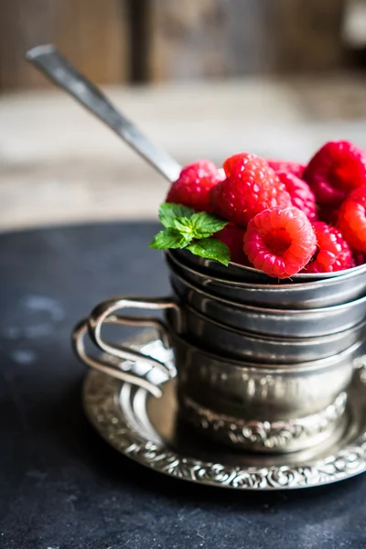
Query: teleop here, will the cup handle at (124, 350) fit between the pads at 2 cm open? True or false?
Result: false
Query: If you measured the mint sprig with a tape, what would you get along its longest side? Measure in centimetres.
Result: approx. 2.4 cm
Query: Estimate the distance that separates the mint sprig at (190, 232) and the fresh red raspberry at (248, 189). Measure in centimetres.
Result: approx. 2.3 cm
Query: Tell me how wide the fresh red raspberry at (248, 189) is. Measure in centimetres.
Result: approx. 2.2 cm
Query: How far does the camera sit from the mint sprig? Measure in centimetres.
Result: approx. 39.7 cm
